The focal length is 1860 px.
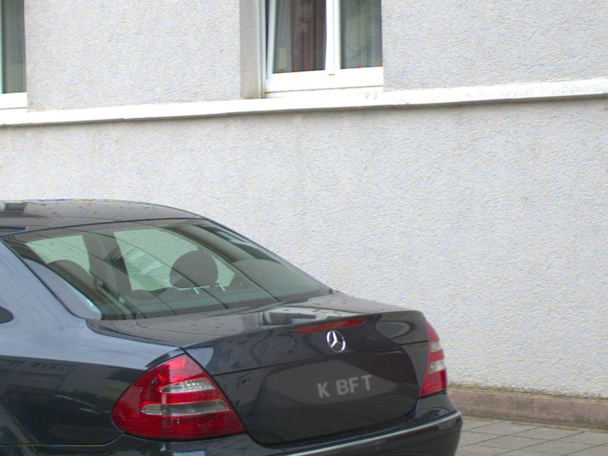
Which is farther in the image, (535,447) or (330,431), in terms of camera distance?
(535,447)

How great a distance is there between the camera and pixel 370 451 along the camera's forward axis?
6740 mm

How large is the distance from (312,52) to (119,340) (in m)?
5.76

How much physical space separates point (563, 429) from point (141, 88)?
407 centimetres

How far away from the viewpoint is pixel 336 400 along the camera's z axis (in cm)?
670

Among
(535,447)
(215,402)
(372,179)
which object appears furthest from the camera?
(372,179)

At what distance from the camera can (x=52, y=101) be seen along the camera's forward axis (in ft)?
42.9

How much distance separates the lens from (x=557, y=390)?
398 inches

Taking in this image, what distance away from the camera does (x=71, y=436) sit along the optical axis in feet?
21.6

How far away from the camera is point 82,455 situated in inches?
257

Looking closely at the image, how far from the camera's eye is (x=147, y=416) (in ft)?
20.7

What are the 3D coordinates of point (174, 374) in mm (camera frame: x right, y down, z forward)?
(-444, 500, 6384)

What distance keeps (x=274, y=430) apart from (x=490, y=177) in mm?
4106

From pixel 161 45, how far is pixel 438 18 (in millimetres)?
2377

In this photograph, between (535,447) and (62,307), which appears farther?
(535,447)

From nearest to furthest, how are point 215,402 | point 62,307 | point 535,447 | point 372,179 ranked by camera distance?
point 215,402 < point 62,307 < point 535,447 < point 372,179

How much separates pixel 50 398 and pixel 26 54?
8.06 m

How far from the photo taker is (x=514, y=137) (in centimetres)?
1024

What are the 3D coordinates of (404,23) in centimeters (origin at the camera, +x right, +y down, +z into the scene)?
(58, -118, 1075)

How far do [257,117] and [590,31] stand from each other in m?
2.59

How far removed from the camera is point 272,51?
464 inches

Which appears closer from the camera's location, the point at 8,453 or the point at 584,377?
the point at 8,453

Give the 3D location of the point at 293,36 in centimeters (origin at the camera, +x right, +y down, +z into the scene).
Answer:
(-7, -123, 1201)
